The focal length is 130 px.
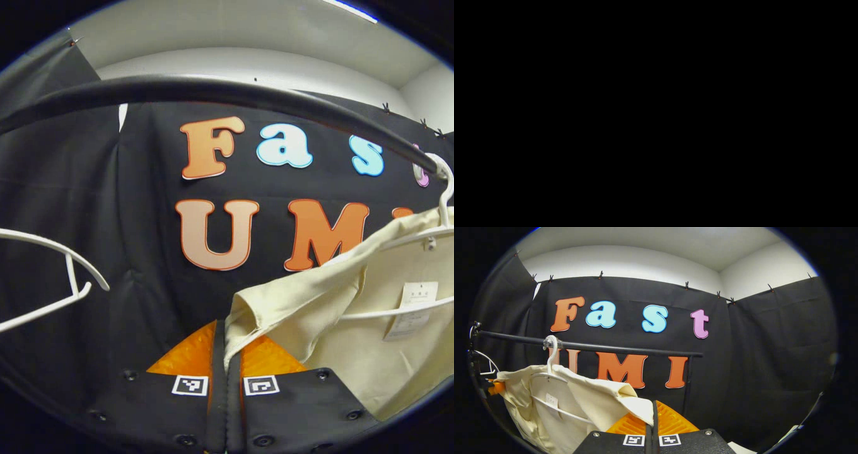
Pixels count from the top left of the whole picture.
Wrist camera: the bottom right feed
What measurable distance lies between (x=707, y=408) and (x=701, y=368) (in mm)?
443

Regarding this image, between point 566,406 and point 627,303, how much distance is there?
0.910 m

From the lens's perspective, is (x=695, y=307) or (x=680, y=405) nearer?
(x=680, y=405)

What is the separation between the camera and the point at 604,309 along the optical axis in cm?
90.1

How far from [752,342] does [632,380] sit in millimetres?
1120

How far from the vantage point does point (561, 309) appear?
79.3 cm

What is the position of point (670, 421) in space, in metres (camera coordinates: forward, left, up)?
(0.090, -0.014, -0.082)

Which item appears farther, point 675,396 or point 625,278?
point 625,278

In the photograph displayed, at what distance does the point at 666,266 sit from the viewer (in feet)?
4.767

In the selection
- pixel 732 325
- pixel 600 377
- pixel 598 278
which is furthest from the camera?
pixel 732 325

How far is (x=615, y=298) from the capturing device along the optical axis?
936 millimetres

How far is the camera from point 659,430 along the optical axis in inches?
2.96

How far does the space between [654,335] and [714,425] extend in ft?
3.876

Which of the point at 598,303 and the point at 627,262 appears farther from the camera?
the point at 627,262

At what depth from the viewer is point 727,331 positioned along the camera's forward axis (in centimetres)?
108.6

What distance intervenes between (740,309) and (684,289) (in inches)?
26.25

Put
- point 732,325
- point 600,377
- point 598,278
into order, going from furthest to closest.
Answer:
point 732,325
point 598,278
point 600,377

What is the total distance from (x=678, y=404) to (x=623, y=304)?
1009mm

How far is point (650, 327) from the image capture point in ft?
3.065

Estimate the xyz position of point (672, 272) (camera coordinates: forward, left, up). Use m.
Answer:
(1.455, -0.233, 1.057)

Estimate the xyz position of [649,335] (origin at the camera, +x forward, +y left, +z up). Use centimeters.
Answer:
(92.1, 4.9, 3.9)

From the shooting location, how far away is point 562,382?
211mm

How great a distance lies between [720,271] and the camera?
180.8cm
